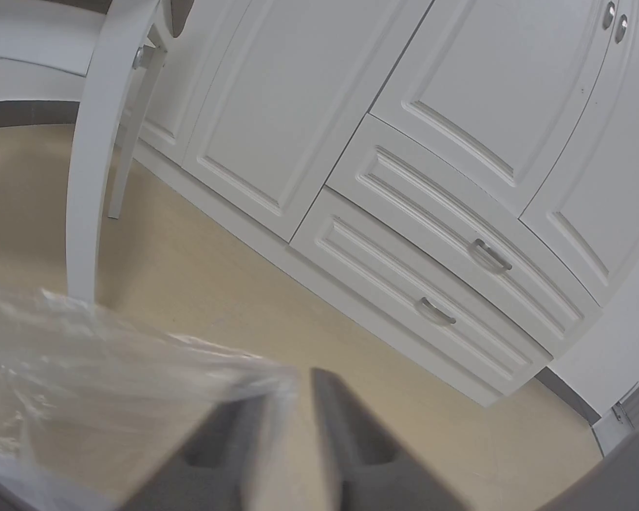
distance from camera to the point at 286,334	51.2 centimeters
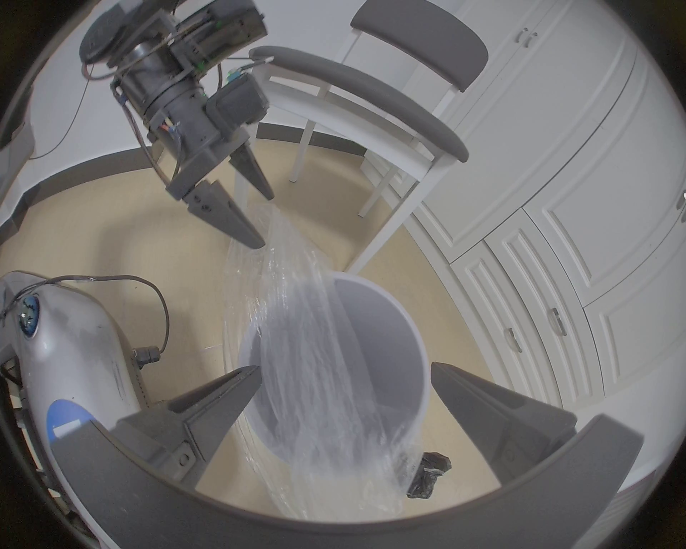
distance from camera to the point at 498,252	54.4 centimeters
